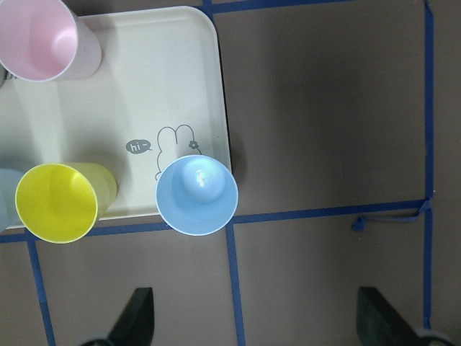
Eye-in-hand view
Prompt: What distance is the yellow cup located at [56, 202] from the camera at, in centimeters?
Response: 34.8 centimeters from the camera.

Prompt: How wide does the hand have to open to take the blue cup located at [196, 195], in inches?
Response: It's about 3.0 inches across.

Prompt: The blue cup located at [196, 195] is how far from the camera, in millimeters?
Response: About 370 millimeters.

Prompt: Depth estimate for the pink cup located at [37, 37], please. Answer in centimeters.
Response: Roughly 31.6 centimeters from the viewpoint.

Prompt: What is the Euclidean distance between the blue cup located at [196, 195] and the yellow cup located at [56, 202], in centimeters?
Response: It's about 14.6 centimeters.

